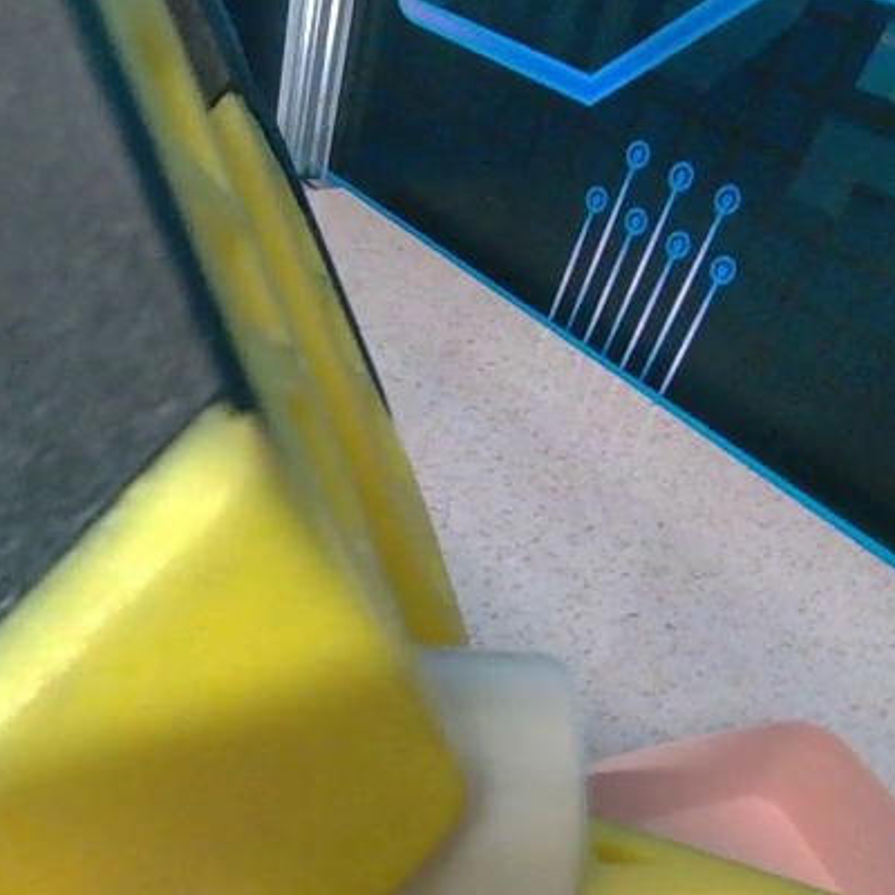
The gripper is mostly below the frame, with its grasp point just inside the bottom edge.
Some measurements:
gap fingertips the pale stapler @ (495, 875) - 3 centimetres.
